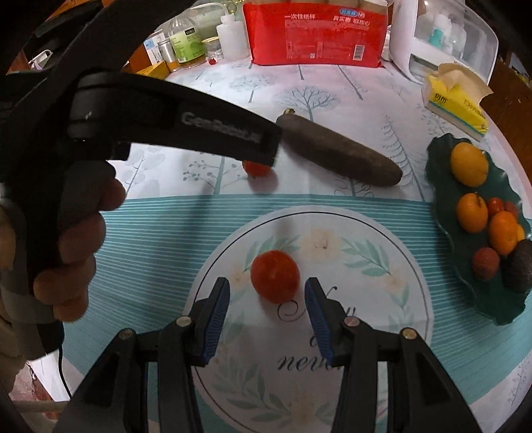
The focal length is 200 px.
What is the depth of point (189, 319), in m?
0.075
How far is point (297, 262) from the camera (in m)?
0.148
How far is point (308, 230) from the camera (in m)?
0.158
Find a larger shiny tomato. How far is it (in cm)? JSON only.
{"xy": [274, 271], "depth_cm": 12.1}
